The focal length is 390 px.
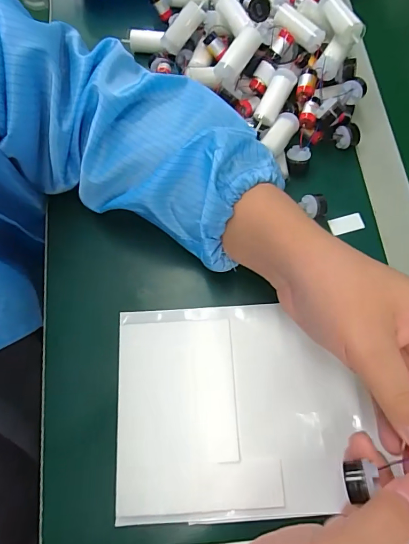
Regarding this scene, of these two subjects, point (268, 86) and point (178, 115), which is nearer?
point (178, 115)

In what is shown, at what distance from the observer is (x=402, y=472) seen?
20.8 centimetres

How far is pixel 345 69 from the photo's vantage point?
14.11 inches

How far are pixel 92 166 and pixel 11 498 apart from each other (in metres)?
0.275

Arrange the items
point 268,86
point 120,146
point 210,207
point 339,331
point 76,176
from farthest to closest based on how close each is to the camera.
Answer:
point 268,86, point 76,176, point 120,146, point 210,207, point 339,331

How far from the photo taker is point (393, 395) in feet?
0.660

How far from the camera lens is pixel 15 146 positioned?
0.862 feet

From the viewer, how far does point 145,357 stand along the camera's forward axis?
32.1 cm

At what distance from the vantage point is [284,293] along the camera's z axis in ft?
0.847

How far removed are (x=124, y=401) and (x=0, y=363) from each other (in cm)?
9.7

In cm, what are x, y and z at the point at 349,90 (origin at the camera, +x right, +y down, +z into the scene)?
(13.4, -16.8, 34.6)

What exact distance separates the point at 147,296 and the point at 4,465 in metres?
0.170

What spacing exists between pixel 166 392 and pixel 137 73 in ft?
0.839

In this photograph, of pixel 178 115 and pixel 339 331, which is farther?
pixel 178 115

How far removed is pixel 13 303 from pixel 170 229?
12.1 cm

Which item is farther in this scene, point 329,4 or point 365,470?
point 329,4

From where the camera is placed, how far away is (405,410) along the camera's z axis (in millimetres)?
201

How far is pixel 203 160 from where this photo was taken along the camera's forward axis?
0.251 m

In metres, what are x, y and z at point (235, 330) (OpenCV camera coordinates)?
(0.026, 0.048, 0.320)

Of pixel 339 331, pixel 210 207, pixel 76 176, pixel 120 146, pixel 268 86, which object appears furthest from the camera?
pixel 268 86

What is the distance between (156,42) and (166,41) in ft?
0.039

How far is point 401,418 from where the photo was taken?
0.202 m

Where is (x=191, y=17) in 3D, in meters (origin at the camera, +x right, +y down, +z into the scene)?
(-0.013, -0.248, 0.367)
